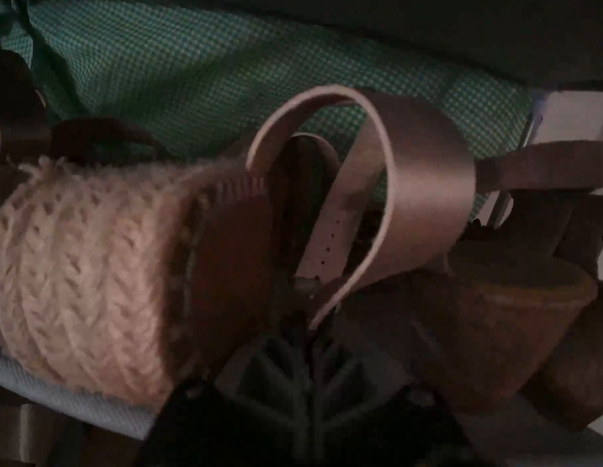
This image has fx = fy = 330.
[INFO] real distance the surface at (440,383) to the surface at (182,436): 4.4 inches
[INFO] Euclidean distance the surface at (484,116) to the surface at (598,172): 8.4 inches
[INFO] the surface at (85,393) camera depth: 3.3 inches
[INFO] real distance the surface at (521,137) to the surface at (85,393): 14.7 inches
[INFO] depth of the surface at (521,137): 11.5 inches
